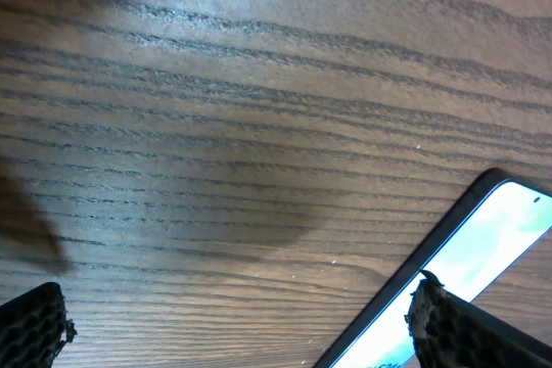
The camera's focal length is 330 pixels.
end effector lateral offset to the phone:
right by 5 inches
